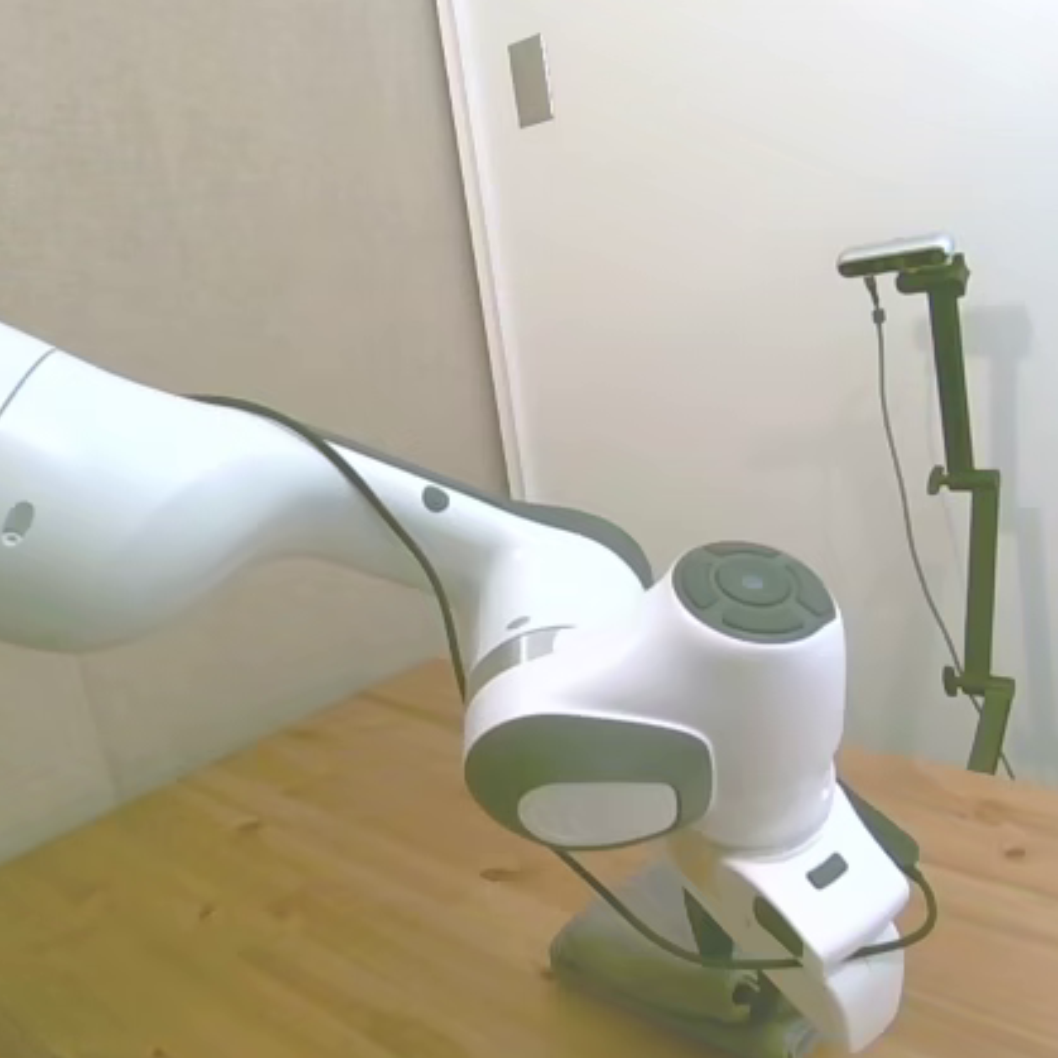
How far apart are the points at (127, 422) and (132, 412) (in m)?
0.007
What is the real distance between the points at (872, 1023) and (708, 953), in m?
0.158
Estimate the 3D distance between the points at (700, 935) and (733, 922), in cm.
8.1
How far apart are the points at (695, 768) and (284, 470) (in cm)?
21.7
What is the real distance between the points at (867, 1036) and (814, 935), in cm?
7.8
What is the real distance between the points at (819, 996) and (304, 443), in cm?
37.1
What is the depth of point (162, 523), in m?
0.358
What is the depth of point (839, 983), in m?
0.467
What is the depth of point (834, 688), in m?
0.427
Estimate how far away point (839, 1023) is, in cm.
49.2
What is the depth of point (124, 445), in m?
0.354
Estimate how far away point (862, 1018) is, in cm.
47.8
